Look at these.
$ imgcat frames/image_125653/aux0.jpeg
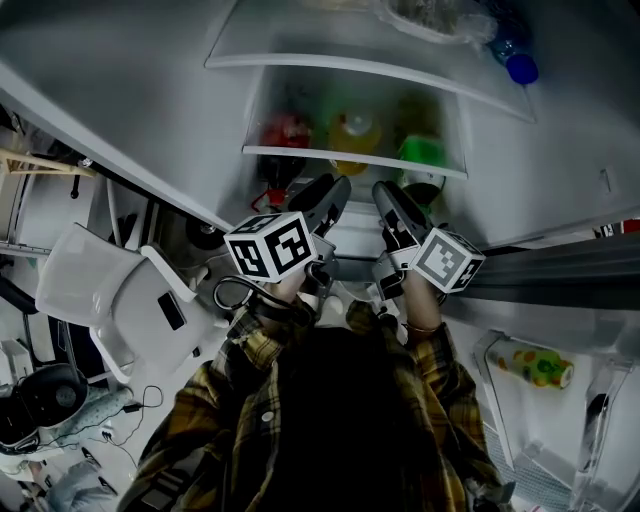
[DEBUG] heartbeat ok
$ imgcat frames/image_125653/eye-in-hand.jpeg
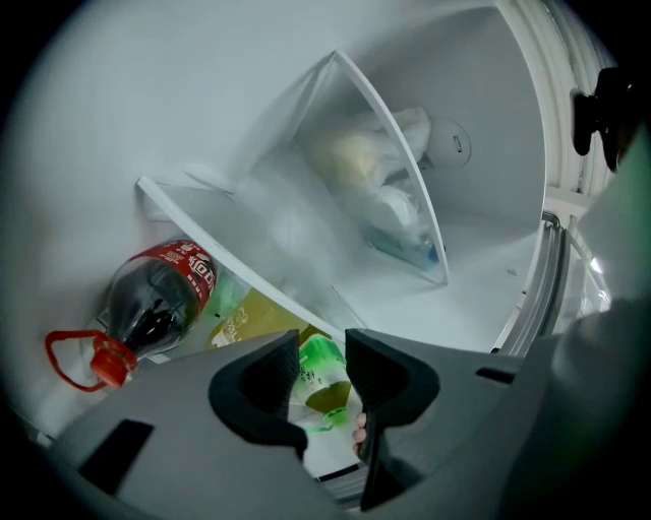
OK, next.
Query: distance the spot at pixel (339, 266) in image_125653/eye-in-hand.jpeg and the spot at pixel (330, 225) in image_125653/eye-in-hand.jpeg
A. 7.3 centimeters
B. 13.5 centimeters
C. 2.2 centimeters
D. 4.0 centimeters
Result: B
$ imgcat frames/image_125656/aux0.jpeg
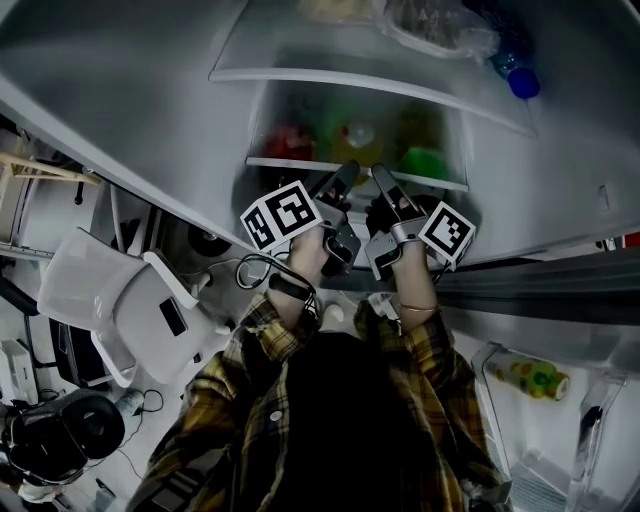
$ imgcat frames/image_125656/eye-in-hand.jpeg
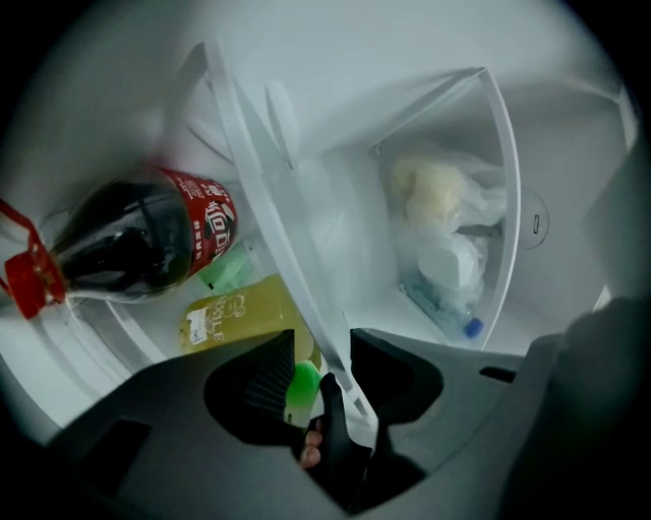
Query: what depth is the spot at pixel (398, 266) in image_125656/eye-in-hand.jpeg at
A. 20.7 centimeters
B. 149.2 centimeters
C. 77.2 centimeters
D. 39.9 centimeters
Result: D
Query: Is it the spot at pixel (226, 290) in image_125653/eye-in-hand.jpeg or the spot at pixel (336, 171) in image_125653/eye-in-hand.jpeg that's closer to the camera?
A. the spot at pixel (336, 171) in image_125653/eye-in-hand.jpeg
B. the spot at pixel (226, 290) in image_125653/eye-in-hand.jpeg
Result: B
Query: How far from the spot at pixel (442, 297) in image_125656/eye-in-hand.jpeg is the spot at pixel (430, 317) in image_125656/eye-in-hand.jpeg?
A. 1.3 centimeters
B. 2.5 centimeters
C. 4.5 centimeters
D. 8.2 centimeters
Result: D
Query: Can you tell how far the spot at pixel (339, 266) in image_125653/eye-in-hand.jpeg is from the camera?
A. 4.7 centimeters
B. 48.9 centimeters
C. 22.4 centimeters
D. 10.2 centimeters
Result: B
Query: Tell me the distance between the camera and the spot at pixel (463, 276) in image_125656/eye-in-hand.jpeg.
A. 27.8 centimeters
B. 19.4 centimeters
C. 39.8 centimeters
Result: B
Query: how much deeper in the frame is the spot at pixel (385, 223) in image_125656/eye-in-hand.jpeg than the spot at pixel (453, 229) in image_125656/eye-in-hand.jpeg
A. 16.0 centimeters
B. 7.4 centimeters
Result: A
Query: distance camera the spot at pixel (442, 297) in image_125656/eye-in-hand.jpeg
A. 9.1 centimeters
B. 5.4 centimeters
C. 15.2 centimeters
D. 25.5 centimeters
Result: D
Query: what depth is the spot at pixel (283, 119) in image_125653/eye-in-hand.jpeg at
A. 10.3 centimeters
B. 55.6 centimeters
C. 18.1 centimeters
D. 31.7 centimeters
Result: C
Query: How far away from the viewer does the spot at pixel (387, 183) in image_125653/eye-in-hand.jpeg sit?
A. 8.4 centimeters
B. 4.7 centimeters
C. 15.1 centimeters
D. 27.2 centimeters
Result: D
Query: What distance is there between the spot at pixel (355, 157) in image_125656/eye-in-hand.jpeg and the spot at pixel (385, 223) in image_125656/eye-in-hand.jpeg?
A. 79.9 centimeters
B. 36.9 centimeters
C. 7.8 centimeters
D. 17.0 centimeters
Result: D
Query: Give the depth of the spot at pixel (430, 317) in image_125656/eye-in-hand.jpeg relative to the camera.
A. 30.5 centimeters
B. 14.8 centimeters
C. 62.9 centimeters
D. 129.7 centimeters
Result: A
